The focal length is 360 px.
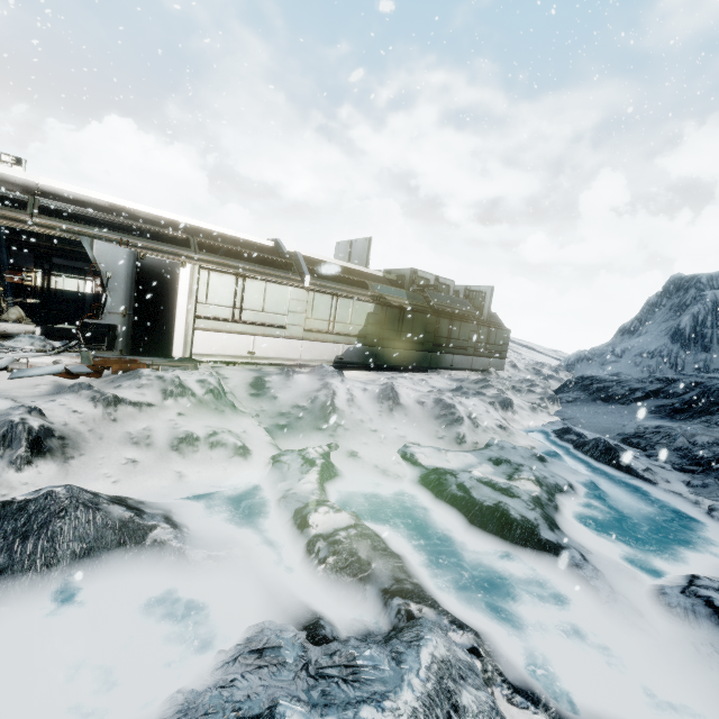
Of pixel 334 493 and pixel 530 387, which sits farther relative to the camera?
pixel 530 387

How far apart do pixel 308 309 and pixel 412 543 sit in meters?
9.05

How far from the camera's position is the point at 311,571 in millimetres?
4078

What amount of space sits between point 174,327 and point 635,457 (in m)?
13.3

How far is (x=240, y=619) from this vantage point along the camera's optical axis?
348cm

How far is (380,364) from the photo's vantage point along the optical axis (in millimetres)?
15336

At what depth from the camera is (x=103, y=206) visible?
35.1 ft

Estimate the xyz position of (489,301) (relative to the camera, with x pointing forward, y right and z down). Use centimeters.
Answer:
(2052, 740, -330)

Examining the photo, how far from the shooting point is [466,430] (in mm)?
9789

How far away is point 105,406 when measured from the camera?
6.03 metres

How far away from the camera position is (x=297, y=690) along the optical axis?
7.82 ft

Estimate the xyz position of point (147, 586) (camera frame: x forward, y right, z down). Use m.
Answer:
(3.70, -2.18, 2.34)

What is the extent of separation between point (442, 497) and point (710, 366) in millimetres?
30849

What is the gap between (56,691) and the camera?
2.74m

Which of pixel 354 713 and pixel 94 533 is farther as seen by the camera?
pixel 94 533

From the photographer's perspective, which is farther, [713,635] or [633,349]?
[633,349]

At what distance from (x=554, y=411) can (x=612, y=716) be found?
14561 mm

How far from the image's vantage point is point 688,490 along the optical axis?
855cm

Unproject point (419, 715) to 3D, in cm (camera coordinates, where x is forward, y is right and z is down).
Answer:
(227, 38, 224)

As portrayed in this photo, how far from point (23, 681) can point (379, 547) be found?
326 cm

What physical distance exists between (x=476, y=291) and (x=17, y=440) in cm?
2068

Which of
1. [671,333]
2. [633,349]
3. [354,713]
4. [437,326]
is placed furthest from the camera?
[633,349]

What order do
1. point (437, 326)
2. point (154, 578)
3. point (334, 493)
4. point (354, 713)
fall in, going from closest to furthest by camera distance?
point (354, 713)
point (154, 578)
point (334, 493)
point (437, 326)
